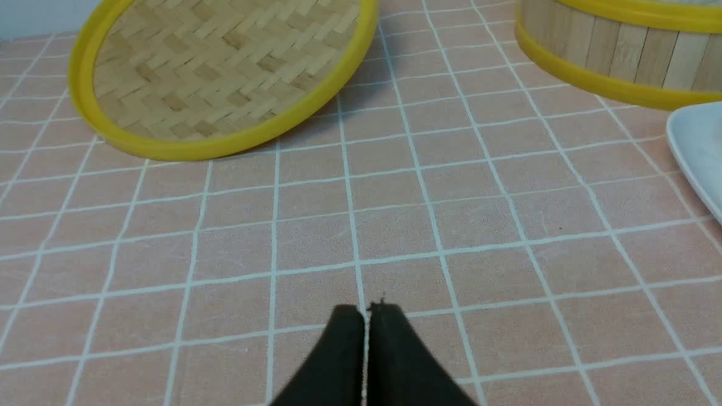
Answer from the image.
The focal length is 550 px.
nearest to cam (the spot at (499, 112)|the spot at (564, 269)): The spot at (564, 269).
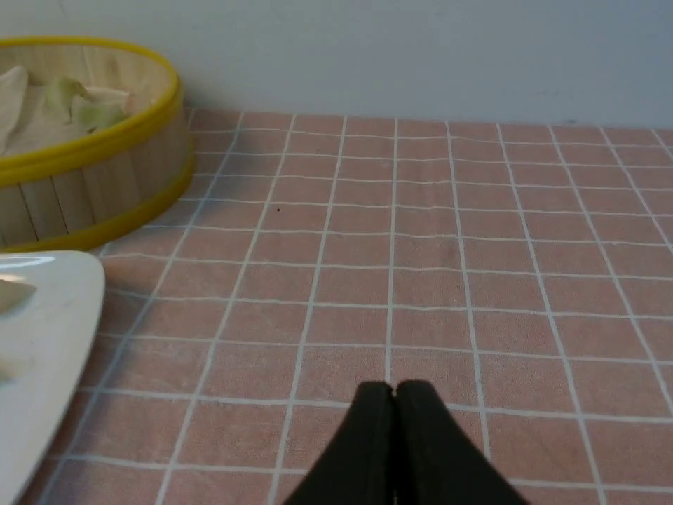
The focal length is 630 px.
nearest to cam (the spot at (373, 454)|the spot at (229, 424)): The spot at (373, 454).
